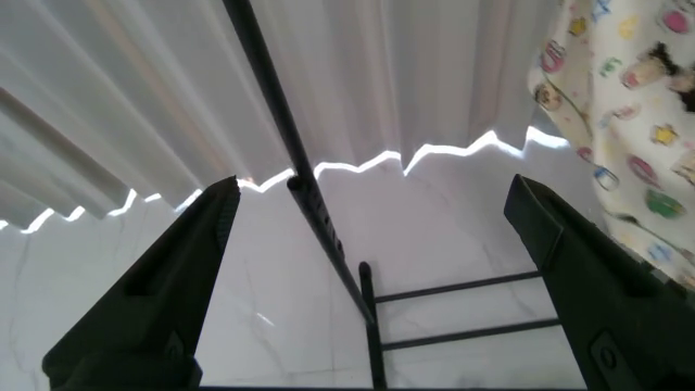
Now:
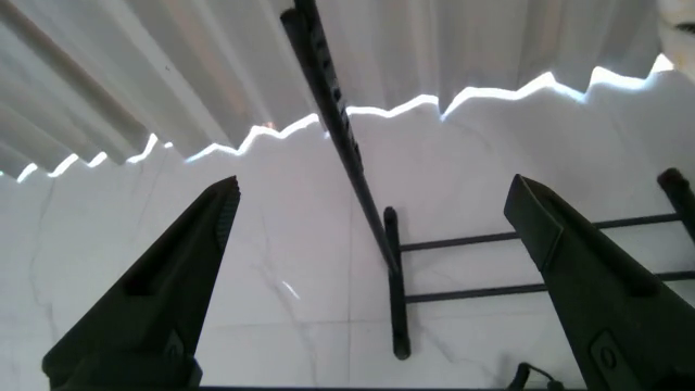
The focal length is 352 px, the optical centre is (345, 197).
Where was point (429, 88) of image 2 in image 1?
[392, 145]
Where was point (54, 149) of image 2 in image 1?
[30, 205]
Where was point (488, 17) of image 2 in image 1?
[441, 94]
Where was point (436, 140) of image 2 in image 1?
[401, 195]
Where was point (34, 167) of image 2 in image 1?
[5, 224]
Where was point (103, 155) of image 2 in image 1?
[81, 209]
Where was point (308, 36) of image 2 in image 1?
[307, 198]
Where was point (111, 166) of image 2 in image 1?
[91, 220]
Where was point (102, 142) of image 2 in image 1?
[81, 198]
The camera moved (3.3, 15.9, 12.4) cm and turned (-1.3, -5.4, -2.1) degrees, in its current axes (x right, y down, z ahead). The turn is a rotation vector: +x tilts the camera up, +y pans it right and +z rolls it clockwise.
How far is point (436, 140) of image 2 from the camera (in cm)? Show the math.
In image 1: (401, 195)
Lens distortion: small
Corrected for the turn = (401, 195) rotated by (1.3, 5.4, 2.1) degrees = (436, 190)
Disparity in y = 190 - 140 = 50 px
Pixels from centre = 190 - 197 = -7 px
Depth = (focal length · move down - pixels from centre · move ahead) / disparity = (352 · 15.9 - (-7) · 12.4) / 50 = (5596.8 - (-86.8)) / 50 = 5683.6 / 50 = 113.7 cm
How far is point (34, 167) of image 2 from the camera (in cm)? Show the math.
In image 1: (5, 224)
Lens distortion: small
Corrected for the turn = (5, 224) rotated by (1.3, 5.4, 2.1) degrees = (64, 203)
Disparity in y = 203 - 167 = 36 px
Pixels from centre = 203 - 197 = 6 px
Depth = (focal length · move down - pixels from centre · move ahead) / disparity = (352 · 15.9 - 6 · 12.4) / 36 = (5596.8 - 74.4) / 36 = 5522.4 / 36 = 153.4 cm
